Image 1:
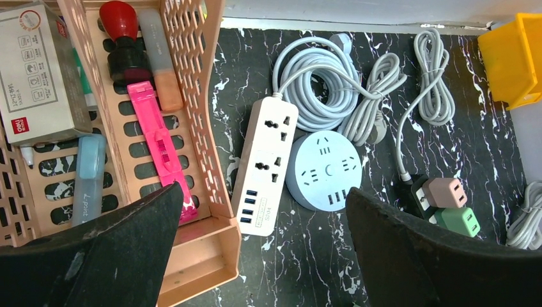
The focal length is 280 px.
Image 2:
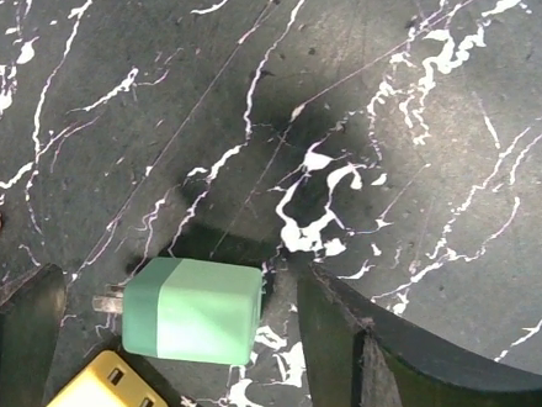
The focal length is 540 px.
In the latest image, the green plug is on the left.
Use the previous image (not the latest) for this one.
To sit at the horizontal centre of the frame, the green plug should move left.
